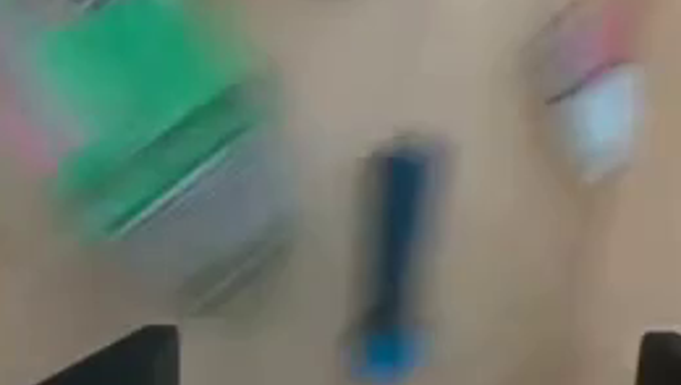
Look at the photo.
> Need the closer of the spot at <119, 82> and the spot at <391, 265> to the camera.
The spot at <119, 82>.
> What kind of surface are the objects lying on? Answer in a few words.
A plain beige or tan surface
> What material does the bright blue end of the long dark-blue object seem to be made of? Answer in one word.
Plastic
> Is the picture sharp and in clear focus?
No, the picture is very blurry.
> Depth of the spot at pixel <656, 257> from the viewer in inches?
9.9 inches.
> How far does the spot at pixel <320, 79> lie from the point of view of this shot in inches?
10.3 inches.
